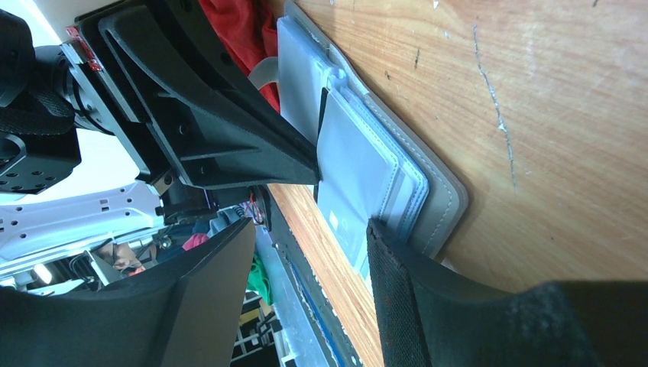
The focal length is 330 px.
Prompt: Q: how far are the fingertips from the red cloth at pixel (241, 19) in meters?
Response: 0.163 metres

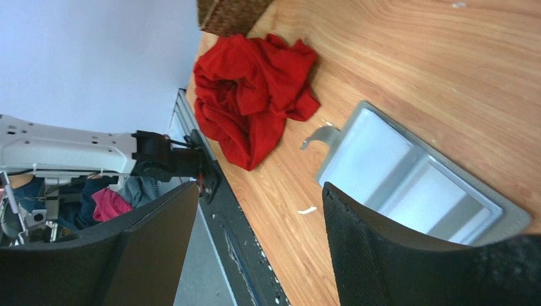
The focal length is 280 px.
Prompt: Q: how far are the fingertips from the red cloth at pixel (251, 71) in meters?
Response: 0.272 metres

